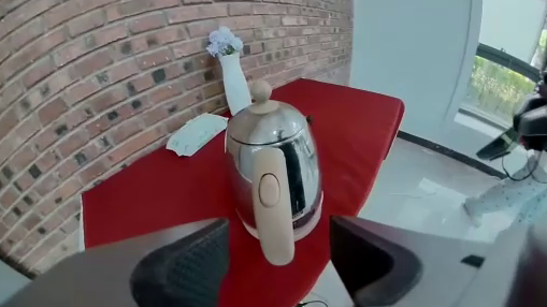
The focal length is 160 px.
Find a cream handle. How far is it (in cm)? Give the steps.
Pixel: (273, 215)
Endpoints: (252, 208), (289, 204)
Apparent span = sqrt((289 - 252)**2 + (208 - 204)**2) = 37 px
Real span ~ 3.2 cm
Distance from the camera = focal length * real span / apparent span = 160 * 3.2 / 37 = 13.8 cm
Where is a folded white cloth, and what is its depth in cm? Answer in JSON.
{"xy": [197, 132], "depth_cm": 48.7}
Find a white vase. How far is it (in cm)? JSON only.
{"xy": [233, 77], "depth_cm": 56.5}
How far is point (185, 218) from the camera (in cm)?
29.6
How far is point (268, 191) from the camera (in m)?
0.135
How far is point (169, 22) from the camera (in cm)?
40.6
